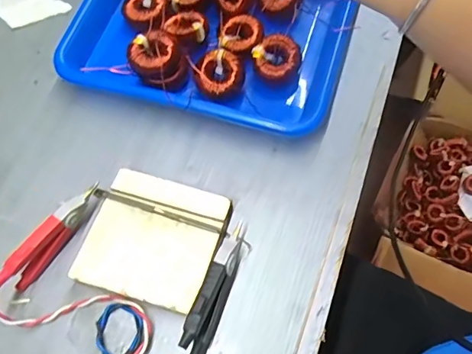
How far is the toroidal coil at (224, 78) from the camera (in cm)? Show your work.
Endpoints: (193, 74), (244, 75)
Physical size ≈ 4.4 cm
Apparent size = √((244 - 193)² + (75 - 74)²) = 51 px
Focal length ≈ 450 px
Distance from the camera = focal length × physical size / apparent size = 450 × 4.4 / 51 = 38.8 cm
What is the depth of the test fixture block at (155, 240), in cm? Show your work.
Endpoints: (94, 221), (213, 258)
Physical size ≈ 9.7 cm
Apparent size = √((213 - 94)² + (258 - 221)²) = 125 px
Distance from the camera = focal length × physical size / apparent size = 450 × 9.7 / 125 = 34.9 cm
